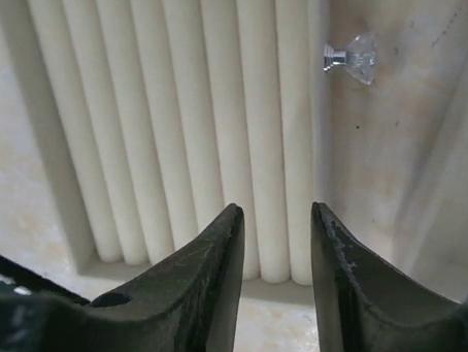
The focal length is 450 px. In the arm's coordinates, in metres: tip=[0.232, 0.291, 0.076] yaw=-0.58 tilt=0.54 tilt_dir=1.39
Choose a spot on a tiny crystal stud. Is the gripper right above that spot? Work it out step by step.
Tiny crystal stud: pixel (351, 58)
Spot straight below the gripper: (308, 150)
Error right in the picture ≈ 0.017 m
Error up in the picture ≈ 0.042 m
Picture right, in the arm's axes = (cos(yaw), sin(yaw)) = (cos(-0.58), sin(-0.58)) = (0.836, -0.548)
Picture up, in the arm's axes = (-sin(yaw), cos(yaw)) = (0.548, 0.836)
Move = error right · picture right + error up · picture up = 0.017 · (0.836, -0.548) + 0.042 · (0.548, 0.836) = (0.037, 0.026) m
Target = tip + move = (0.232, 0.291) + (0.037, 0.026) = (0.269, 0.317) m
Length of the move = √(0.037² + 0.026²) = 0.045 m
Lined up (within 0.02 m)? 0.045 ≥ 0.02, so no
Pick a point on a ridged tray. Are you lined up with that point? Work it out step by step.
Ridged tray: pixel (192, 106)
Spot straight below the gripper: (308, 150)
Error right in the picture ≈ -0.058 m
Error up in the picture ≈ 0.015 m
Picture right, in the arm's axes = (cos(yaw), sin(yaw)) = (cos(-0.58), sin(-0.58)) = (0.836, -0.548)
Picture up, in the arm's axes = (-sin(yaw), cos(yaw)) = (0.548, 0.836)
Move = error right · picture right + error up · picture up = -0.058 · (0.836, -0.548) + 0.015 · (0.548, 0.836) = (-0.040, 0.044) m
Target = tip + move = (0.232, 0.291) + (-0.040, 0.044) = (0.192, 0.335) m
Length of the move = √((-0.040)² + 0.044²) = 0.059 m
Lined up (within 0.02 m)? 0.059 ≥ 0.02, so no
